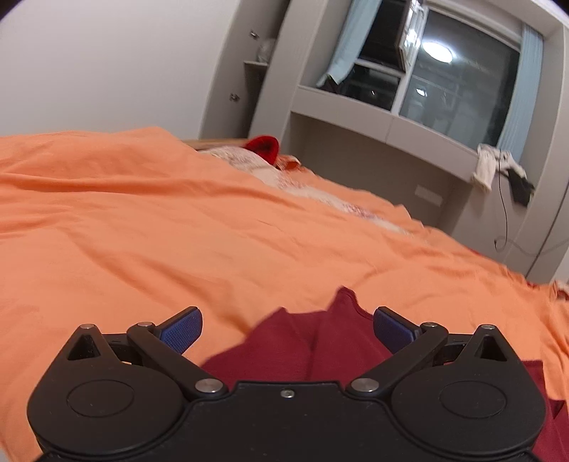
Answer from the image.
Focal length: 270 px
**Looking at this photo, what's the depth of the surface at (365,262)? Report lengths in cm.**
43.6 cm

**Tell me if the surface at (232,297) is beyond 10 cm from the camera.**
Yes

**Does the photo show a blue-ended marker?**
No

